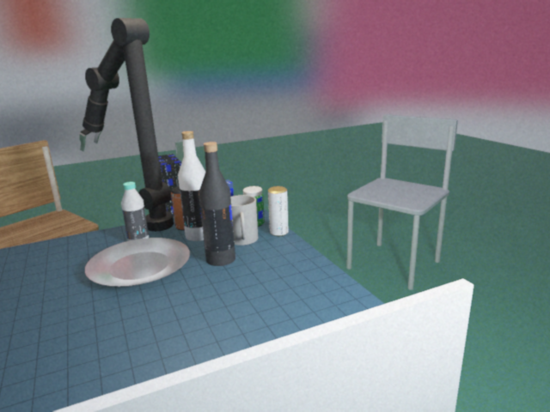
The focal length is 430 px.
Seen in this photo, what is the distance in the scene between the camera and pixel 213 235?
102.7cm

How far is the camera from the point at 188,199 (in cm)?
115.5

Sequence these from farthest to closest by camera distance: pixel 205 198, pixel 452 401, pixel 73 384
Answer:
pixel 205 198
pixel 452 401
pixel 73 384

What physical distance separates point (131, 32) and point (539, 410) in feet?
5.98

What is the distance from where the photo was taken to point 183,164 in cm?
114.0

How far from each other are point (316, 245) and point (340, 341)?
2277mm

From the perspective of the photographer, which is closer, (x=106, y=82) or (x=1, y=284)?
(x=1, y=284)

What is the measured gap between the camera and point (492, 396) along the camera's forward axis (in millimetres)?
1610

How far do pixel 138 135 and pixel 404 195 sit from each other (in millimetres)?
1608

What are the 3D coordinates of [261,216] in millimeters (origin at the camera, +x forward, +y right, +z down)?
(1267, -40, 32)

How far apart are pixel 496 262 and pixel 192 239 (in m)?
2.07

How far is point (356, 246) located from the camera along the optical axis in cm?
281.3

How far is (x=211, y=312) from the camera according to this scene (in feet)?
2.87

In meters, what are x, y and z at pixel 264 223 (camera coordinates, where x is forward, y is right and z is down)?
(1.298, -0.033, 0.054)

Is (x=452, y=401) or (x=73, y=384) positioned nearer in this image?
(x=73, y=384)

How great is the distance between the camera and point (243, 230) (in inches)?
43.67

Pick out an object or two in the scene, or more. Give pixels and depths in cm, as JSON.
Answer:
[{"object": "bottle", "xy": [191, 189], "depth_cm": 114.3}, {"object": "plate", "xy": [137, 262], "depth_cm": 108.3}]

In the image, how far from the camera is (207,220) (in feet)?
3.34
